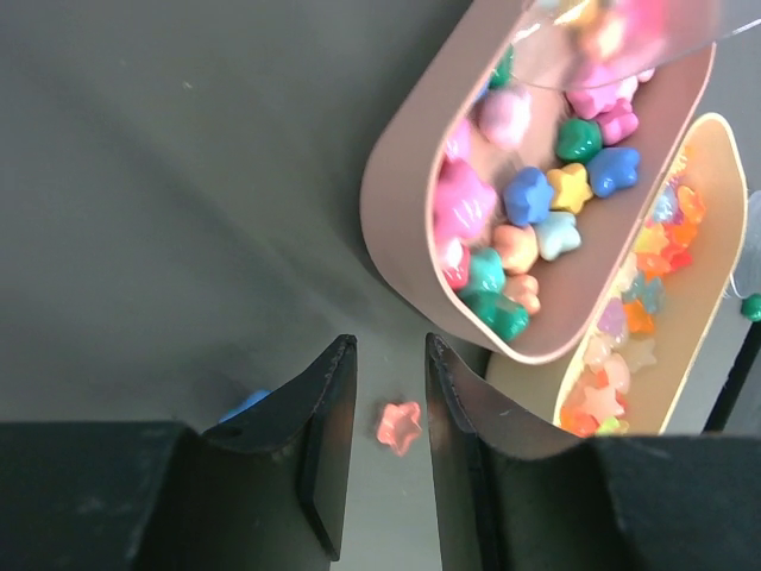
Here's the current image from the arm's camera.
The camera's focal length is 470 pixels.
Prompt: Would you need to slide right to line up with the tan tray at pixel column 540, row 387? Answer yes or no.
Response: Yes

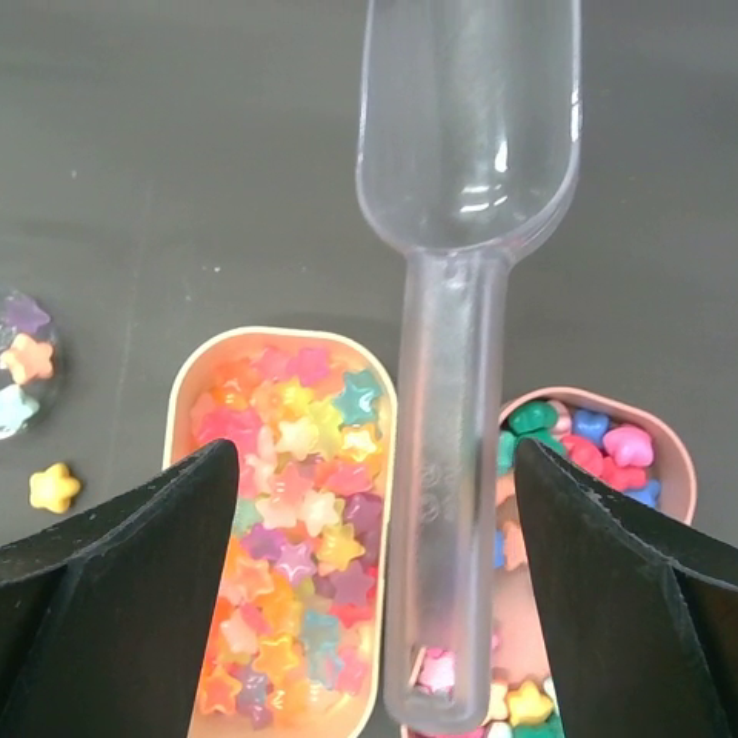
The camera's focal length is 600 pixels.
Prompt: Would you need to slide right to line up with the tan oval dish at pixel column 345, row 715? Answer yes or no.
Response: No

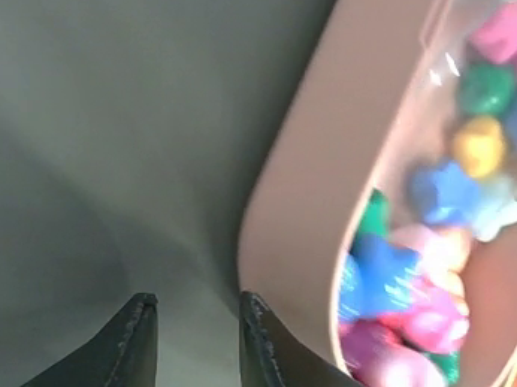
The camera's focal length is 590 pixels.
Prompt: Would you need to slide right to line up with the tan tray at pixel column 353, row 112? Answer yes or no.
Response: Yes

